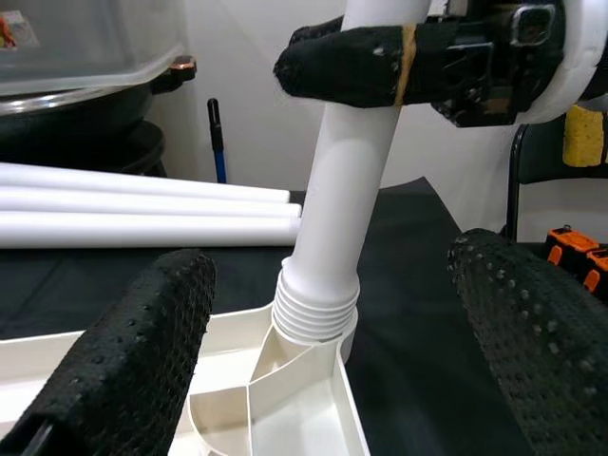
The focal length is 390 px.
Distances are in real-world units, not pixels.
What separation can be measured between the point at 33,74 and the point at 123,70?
10.0cm

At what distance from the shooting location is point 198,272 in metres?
0.088

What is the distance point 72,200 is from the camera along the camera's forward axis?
1.188 feet

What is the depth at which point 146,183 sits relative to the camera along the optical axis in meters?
0.394

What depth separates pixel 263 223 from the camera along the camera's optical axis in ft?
1.212

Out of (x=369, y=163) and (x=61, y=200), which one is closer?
(x=369, y=163)

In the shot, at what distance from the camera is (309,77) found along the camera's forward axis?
158mm

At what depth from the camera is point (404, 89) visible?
158mm

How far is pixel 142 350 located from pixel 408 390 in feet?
0.731

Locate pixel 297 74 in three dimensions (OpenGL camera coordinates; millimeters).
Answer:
(-3, 61, -158)

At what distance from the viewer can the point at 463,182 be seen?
2.974 feet

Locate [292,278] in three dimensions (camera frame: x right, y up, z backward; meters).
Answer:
(-0.008, -0.033, -0.238)

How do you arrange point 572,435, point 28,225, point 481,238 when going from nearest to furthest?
point 572,435
point 481,238
point 28,225

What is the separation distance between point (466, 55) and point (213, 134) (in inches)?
25.04

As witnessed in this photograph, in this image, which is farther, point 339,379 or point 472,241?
point 339,379

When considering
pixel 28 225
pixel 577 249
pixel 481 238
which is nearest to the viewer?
pixel 481 238

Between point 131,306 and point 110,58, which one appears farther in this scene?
point 110,58

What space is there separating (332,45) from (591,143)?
742 mm

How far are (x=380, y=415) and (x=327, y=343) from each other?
0.054 metres

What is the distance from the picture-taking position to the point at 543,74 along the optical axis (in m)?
0.151

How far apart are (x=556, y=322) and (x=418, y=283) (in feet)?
0.908

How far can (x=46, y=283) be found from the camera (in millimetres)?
309

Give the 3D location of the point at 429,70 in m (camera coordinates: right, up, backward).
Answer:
(0.049, 0.061, -0.152)
